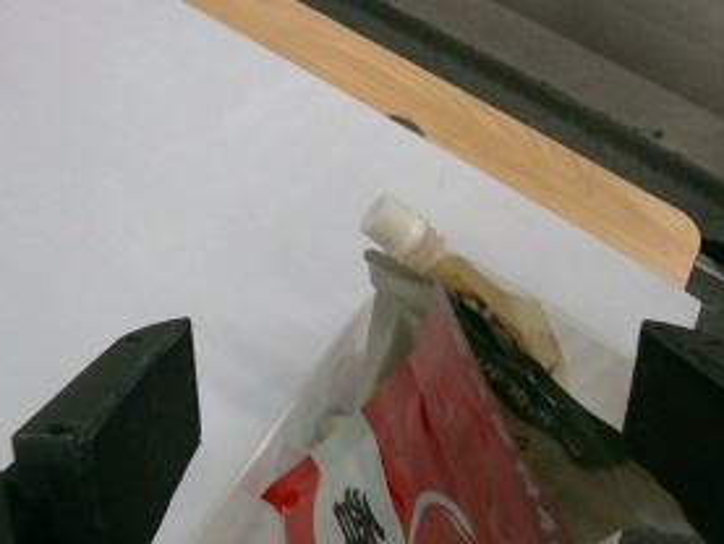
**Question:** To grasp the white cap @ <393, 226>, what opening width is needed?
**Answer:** The real-world width of the white cap @ <393, 226> is close to 1.7 centimetres.

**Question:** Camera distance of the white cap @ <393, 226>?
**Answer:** The camera is separated from the white cap @ <393, 226> by 19.5 centimetres.

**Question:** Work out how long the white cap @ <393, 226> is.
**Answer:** In real life, the white cap @ <393, 226> is about 2.9 centimetres long.

